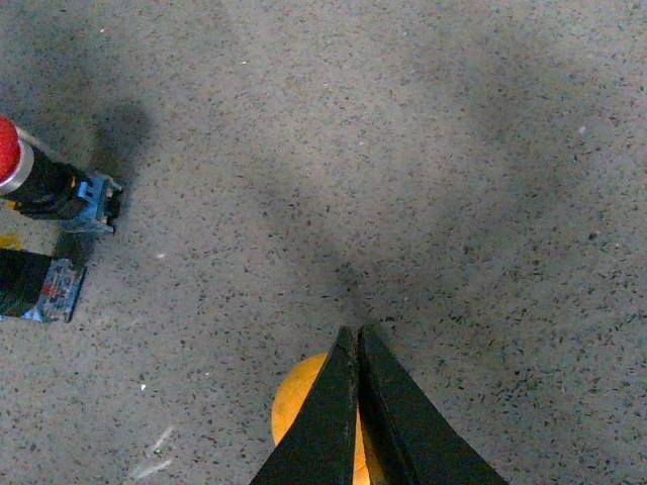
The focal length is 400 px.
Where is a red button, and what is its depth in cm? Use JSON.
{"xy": [7, 154], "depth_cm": 19.1}
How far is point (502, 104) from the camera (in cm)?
22.3
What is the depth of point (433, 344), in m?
0.19
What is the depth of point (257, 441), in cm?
19.8
